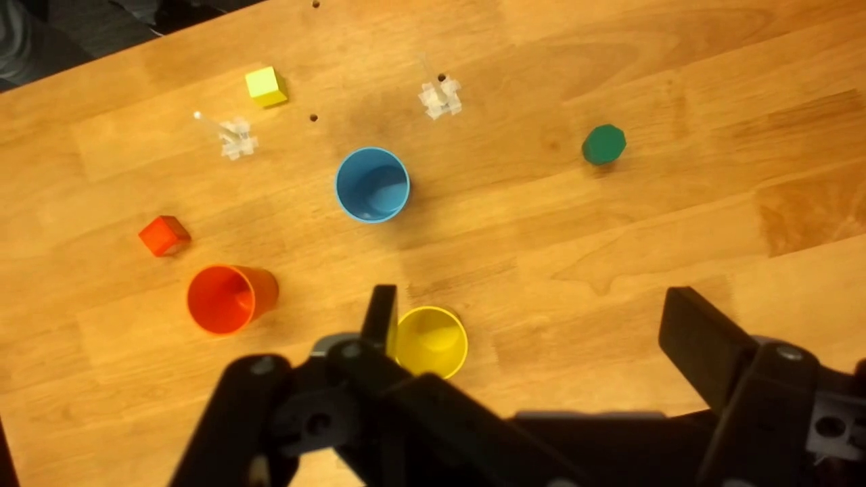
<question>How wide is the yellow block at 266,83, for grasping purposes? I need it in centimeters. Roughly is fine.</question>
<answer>4 centimeters.</answer>
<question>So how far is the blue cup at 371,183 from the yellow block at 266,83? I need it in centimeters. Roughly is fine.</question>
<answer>16 centimeters.</answer>
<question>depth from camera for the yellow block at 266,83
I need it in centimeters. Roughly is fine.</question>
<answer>57 centimeters.</answer>
